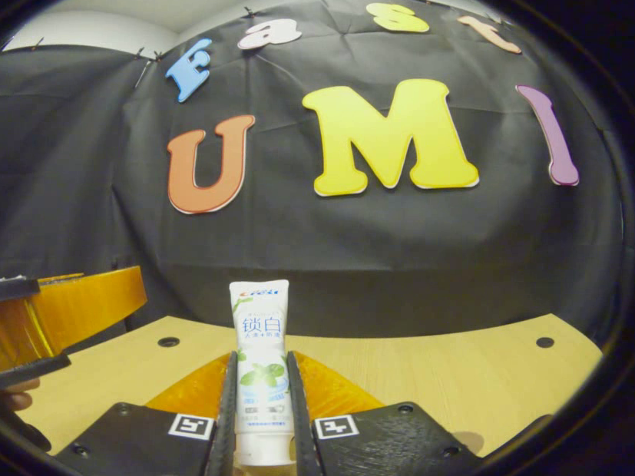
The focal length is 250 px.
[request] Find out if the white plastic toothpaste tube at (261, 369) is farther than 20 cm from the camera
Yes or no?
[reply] no
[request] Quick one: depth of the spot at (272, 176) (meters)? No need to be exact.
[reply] 0.53 m
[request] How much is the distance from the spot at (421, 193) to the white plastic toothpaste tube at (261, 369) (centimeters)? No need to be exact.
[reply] 44 cm
